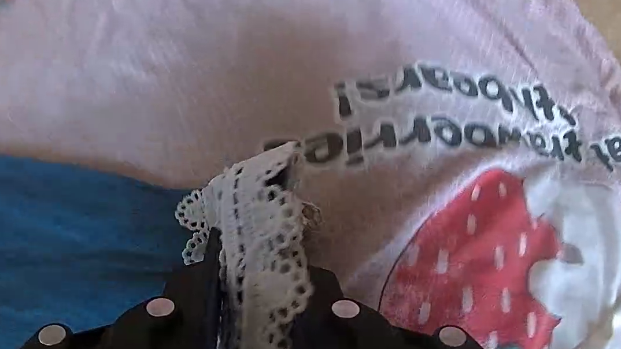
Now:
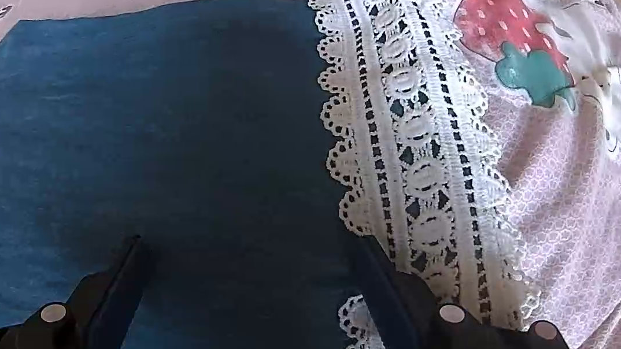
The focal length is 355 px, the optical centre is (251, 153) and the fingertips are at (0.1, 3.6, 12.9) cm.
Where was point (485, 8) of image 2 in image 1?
[457, 242]
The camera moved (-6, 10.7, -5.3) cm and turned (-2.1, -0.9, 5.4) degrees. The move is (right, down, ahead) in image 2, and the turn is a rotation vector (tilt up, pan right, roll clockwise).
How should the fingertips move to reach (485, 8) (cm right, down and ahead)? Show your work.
In image 1: (457, 242)
Lens distortion: too large to triangulate
Depth by eye ~ 16.0 cm
Right of the camera ~ 13.6 cm
Down from the camera ~ -8.4 cm
From the fingertips = (right, down, depth) - fingertips = (13.6, -8.4, 16.0) - (0.1, 3.6, 12.9) = (13.5, -12.0, 3.1) cm
Would the fingertips close on that exact spot? no
